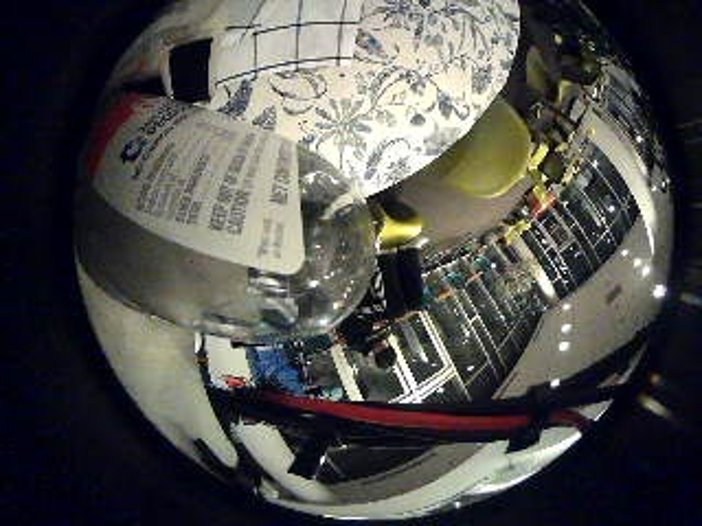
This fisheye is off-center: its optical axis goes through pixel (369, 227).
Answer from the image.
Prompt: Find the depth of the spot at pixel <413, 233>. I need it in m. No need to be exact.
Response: 1.4 m.

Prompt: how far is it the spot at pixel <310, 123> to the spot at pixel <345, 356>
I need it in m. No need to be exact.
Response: ~2.6 m

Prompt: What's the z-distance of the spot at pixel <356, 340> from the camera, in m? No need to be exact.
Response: It's 1.3 m away.

